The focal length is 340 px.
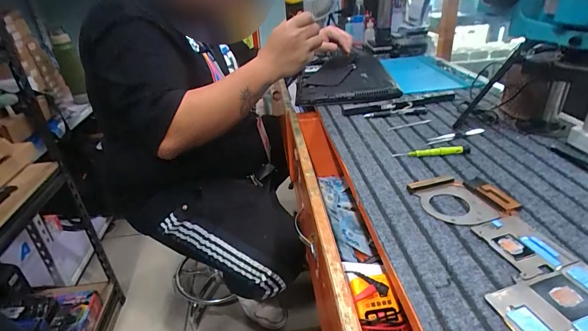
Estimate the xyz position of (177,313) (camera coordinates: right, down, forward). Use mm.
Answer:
(-419, 531, 1223)

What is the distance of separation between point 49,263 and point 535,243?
1459 millimetres

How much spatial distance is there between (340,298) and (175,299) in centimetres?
111.3

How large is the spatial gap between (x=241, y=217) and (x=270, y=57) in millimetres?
359

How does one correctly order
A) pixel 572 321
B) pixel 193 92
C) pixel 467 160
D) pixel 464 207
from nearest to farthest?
pixel 572 321
pixel 464 207
pixel 467 160
pixel 193 92

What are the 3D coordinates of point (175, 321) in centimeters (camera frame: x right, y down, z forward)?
(-42.0, 55.3, 120.9)

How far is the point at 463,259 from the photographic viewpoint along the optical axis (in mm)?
374

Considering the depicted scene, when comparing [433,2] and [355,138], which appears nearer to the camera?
[355,138]

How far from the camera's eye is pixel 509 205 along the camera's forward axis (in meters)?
0.432

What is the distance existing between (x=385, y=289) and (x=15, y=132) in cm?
118.2

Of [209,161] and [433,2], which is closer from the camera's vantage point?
[209,161]

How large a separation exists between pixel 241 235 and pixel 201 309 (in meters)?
0.655

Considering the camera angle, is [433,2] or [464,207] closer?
[464,207]

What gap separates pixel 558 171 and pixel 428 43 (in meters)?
0.749

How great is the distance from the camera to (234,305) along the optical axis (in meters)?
1.252

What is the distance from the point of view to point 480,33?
1835 mm

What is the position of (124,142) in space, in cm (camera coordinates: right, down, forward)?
(-39.2, -5.4, 78.9)

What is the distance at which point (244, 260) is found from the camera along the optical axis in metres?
0.729

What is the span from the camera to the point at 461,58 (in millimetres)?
1254

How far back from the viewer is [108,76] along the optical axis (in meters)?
0.671

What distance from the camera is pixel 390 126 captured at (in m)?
0.682

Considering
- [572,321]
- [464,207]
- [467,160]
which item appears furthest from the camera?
[467,160]

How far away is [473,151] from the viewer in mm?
571
